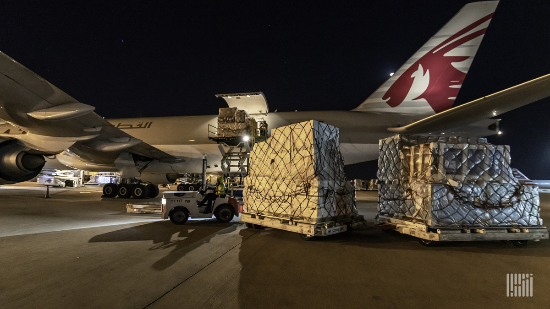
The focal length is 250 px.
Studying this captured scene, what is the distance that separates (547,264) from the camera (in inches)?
173

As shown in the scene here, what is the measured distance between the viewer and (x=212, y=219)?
9117 mm

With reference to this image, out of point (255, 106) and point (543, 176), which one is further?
point (543, 176)

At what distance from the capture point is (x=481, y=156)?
6051 millimetres

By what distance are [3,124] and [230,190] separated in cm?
1524

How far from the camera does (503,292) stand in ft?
10.7

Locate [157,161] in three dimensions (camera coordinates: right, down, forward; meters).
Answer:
(-7.62, 0.48, 16.56)

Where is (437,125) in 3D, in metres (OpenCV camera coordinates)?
(6.01, -1.09, 9.42)

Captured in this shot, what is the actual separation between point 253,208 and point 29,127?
30.2 ft

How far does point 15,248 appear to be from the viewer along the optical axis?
4852 millimetres

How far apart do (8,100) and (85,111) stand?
1.92 m

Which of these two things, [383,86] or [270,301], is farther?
[383,86]

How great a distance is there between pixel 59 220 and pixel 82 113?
345 cm

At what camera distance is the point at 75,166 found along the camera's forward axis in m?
17.1

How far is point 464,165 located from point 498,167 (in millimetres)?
856

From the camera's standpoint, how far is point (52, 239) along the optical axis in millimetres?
5582

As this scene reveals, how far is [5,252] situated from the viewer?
4.62 meters

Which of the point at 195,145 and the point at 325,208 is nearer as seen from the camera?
the point at 325,208

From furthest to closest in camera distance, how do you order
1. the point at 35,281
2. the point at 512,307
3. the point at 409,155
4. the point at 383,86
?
the point at 383,86, the point at 409,155, the point at 35,281, the point at 512,307

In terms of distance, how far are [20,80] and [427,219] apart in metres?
11.3

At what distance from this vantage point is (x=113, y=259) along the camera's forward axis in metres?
4.34

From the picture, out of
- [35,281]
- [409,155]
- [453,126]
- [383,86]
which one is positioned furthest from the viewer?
[383,86]

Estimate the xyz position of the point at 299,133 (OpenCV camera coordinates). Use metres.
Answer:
(0.64, -0.55, 6.62)
